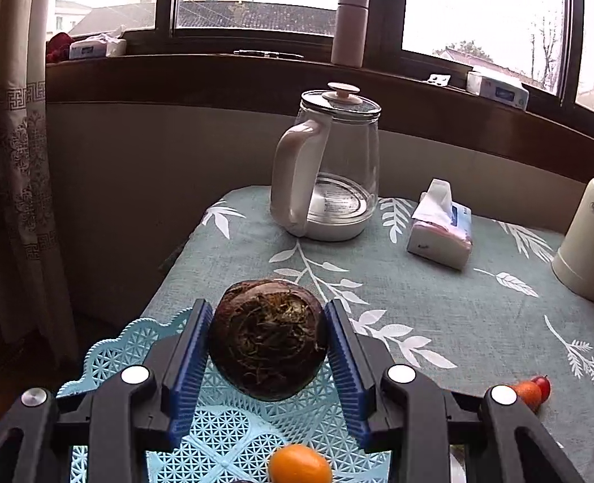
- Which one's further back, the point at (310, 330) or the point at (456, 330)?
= point at (456, 330)
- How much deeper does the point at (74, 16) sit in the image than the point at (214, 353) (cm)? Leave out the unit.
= 57.3
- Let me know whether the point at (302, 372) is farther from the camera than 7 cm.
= Yes.
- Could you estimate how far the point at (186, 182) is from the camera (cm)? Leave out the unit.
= 76.8
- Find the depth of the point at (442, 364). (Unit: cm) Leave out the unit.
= 31.6
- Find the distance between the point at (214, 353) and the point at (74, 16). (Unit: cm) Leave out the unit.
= 106.2
